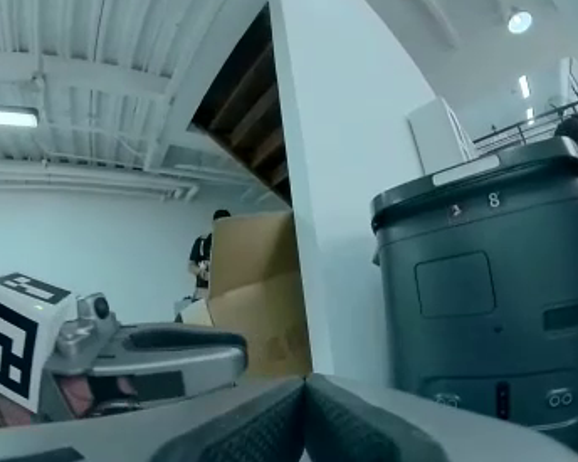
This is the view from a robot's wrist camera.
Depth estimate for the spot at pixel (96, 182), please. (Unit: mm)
Roughly 2655 mm from the viewpoint.
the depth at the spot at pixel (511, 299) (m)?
Maybe 0.365 m.
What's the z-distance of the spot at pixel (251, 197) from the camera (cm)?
398.9 cm, roughly.
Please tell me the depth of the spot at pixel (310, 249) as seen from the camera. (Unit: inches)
Estimated at 30.5 in.
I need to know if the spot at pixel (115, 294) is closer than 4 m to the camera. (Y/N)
Y.
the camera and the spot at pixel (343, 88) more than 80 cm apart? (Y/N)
Y.
